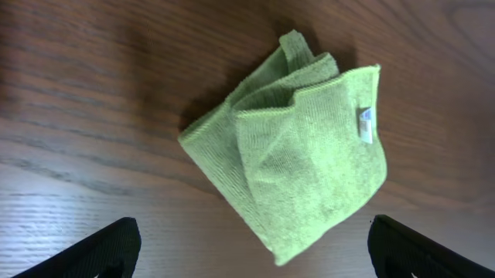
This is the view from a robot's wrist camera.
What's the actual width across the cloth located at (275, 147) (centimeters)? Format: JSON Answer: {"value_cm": 15.8}
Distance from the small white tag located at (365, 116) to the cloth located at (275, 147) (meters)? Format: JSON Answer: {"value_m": 0.085}
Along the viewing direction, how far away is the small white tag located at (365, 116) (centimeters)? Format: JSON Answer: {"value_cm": 20.7}
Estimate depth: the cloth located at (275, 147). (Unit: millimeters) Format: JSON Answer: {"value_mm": 181}
